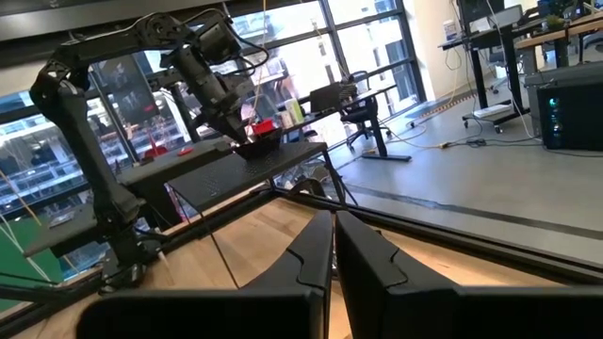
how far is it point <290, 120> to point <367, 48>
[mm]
~2338 millimetres.

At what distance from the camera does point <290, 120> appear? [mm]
~2684 millimetres.

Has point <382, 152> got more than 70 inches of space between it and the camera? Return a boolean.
True

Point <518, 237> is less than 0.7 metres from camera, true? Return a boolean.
False

